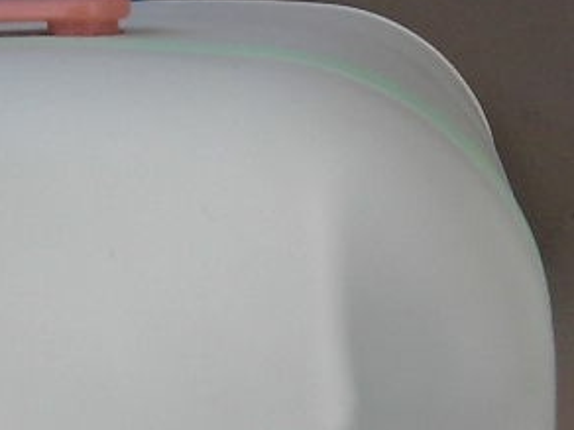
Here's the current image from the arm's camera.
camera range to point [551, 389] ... 16.9 cm.
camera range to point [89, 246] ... 15.4 cm.
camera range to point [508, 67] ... 30.4 cm.
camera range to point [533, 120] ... 30.9 cm.
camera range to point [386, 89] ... 16.1 cm.
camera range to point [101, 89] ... 15.6 cm.
